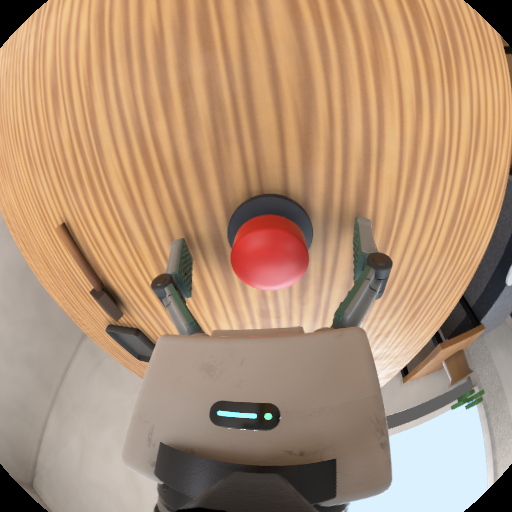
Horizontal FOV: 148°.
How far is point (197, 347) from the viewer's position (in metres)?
0.060

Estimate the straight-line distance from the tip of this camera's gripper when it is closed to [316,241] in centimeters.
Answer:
4.4

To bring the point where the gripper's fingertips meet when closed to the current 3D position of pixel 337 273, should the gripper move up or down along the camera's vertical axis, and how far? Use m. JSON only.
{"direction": "down", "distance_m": 0.031}

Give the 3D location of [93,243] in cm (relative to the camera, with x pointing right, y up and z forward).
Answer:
(-20.1, 1.5, 18.8)

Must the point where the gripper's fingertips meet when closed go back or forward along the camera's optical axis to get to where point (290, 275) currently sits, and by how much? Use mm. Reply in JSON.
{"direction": "back", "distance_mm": 31}

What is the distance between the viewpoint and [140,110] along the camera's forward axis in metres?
0.106

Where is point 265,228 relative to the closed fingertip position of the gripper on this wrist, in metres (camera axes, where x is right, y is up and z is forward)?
(-0.004, 0.002, -0.044)

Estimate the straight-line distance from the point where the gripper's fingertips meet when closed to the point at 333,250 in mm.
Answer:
63

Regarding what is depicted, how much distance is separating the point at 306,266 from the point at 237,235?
1.94 inches

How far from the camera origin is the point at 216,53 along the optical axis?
0.269 feet

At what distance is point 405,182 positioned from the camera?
0.125 meters

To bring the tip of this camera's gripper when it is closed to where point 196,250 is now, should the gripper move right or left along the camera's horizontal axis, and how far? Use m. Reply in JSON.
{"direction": "left", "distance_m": 0.066}

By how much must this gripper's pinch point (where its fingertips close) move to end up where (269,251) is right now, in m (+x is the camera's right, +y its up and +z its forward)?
(-0.002, -0.011, -0.042)

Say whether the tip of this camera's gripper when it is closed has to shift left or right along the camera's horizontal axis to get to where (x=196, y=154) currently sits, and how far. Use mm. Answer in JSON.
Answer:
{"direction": "left", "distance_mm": 54}

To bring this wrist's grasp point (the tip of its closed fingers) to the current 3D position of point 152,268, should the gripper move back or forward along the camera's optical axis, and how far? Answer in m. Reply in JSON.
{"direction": "forward", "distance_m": 0.045}

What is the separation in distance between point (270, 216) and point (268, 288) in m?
0.049

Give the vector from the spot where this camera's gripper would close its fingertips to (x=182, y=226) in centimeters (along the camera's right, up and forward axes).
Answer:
(-7.6, 1.3, 1.1)

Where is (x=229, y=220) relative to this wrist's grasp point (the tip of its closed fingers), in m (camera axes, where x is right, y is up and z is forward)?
(-0.032, 0.016, 0.005)

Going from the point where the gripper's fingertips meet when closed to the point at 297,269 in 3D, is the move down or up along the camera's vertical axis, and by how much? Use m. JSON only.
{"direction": "down", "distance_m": 0.022}

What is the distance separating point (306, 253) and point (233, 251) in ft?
0.150
